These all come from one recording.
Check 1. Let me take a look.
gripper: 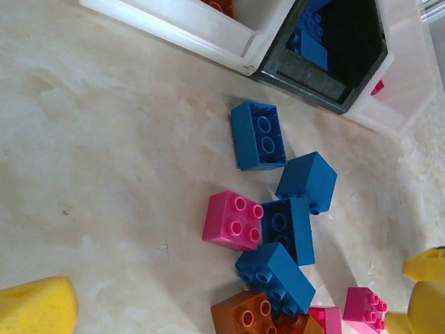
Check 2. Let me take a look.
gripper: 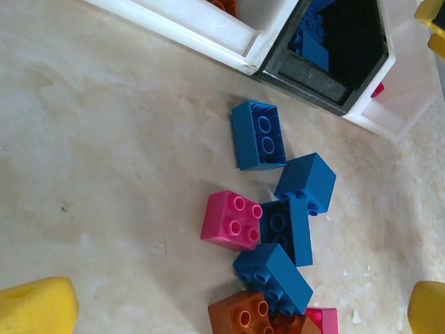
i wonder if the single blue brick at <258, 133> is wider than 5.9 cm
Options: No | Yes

No

